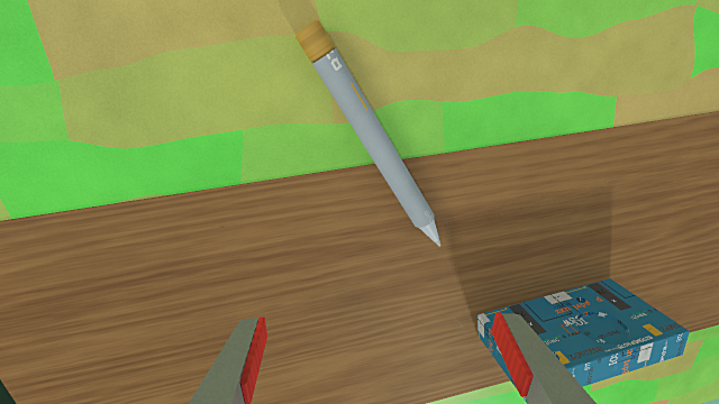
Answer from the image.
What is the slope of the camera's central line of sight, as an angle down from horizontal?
65 degrees
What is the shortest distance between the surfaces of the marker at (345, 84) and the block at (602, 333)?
0.076 metres
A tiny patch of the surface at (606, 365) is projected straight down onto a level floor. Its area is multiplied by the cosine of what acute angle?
0 degrees
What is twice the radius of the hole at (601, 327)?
0.030 metres
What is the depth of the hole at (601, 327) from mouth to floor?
0.003 metres
